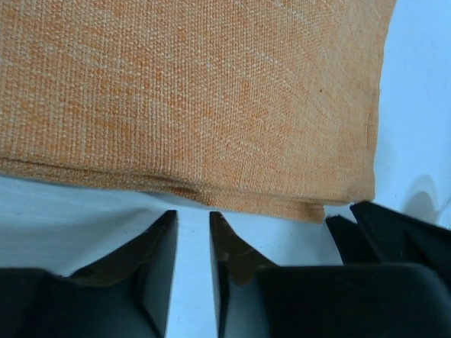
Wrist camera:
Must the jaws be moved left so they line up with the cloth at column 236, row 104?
No
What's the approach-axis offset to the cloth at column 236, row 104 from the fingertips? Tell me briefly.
4.4cm or so.
